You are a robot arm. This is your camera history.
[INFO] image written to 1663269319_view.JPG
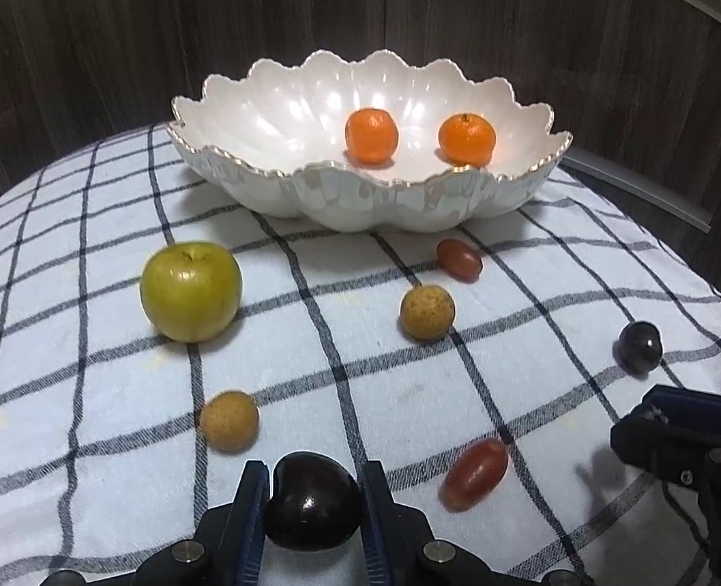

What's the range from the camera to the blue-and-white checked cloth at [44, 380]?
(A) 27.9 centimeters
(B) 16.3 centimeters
B

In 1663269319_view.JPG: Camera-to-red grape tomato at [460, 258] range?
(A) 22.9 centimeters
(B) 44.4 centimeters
A

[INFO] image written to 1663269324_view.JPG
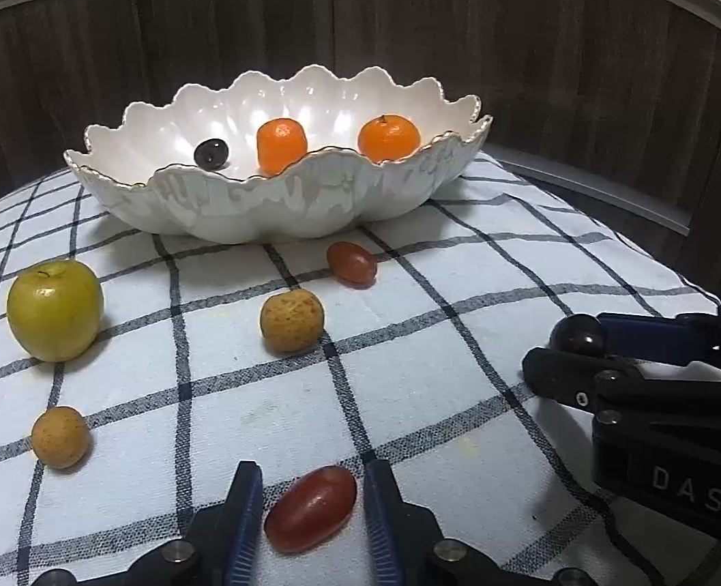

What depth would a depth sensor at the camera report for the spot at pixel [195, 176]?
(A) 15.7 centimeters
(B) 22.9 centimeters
A

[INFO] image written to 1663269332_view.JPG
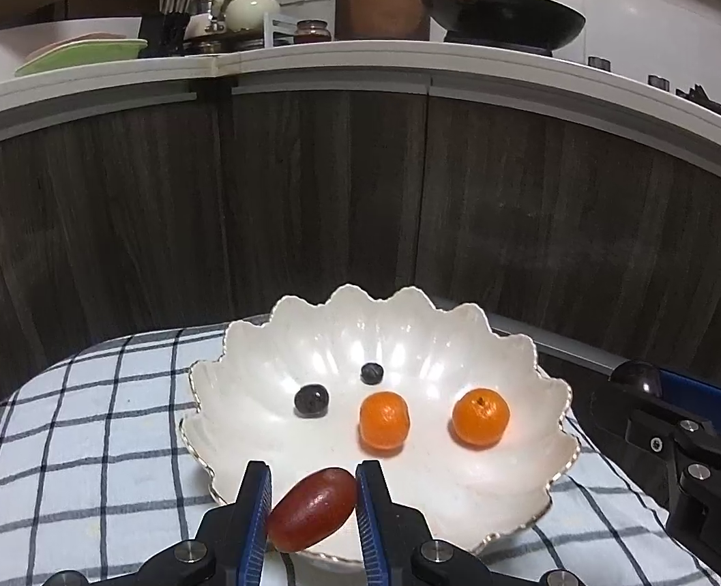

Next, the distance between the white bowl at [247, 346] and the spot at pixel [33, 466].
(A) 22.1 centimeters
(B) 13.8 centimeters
A

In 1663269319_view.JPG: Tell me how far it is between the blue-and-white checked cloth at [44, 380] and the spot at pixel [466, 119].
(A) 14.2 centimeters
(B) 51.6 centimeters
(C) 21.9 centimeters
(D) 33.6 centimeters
D

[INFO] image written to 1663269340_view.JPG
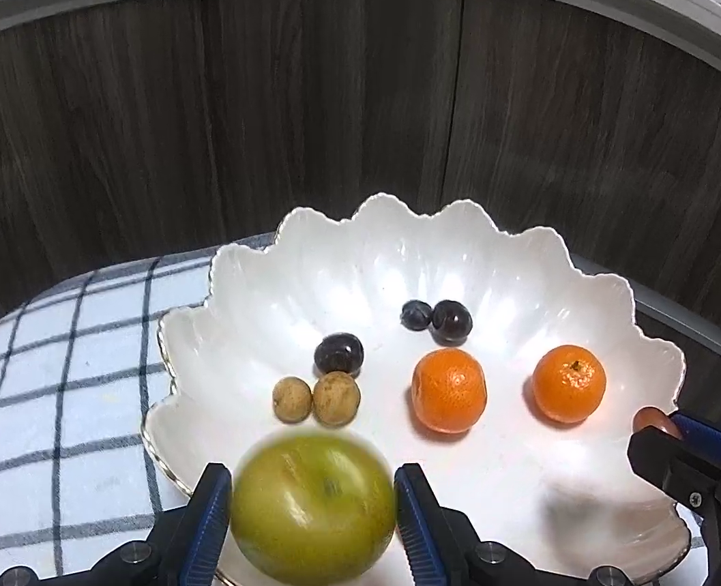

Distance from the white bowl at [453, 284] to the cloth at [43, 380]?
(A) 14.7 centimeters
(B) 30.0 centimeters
B

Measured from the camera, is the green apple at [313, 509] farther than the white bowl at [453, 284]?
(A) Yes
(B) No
B

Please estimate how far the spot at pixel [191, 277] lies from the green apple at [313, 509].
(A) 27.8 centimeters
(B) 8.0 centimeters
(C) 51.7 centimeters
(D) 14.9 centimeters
A

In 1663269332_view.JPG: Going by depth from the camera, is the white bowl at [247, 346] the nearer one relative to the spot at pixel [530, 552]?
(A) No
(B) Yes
A

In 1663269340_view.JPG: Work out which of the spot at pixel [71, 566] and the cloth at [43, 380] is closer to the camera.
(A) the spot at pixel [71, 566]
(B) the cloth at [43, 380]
A

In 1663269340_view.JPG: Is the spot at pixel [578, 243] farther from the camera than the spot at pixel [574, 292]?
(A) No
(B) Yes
B

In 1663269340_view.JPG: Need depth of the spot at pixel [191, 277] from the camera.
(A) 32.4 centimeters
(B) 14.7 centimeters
A

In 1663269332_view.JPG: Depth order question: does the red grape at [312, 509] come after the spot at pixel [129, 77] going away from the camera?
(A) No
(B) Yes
A

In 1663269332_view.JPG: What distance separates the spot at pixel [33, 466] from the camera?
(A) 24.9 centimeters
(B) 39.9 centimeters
A

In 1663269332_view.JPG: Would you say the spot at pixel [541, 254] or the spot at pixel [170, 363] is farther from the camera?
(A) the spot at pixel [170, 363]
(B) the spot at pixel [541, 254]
B

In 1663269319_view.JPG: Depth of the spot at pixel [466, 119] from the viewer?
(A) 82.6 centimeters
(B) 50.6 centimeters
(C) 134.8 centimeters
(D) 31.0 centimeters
D

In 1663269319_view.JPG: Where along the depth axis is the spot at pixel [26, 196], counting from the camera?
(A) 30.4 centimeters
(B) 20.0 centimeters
A

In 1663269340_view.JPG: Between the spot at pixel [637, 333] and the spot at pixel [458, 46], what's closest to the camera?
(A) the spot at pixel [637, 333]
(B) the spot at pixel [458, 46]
A

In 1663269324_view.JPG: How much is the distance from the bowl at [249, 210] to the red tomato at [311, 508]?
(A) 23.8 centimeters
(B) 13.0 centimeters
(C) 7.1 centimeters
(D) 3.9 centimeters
B

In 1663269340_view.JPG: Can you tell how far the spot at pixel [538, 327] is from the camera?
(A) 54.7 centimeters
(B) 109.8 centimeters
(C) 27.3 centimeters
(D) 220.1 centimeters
C

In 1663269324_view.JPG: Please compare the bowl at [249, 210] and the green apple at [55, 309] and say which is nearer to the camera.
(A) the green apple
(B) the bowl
A

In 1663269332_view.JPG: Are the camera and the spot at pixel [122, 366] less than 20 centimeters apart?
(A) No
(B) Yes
A

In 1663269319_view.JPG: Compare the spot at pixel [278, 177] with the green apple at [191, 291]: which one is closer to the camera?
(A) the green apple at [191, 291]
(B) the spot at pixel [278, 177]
A

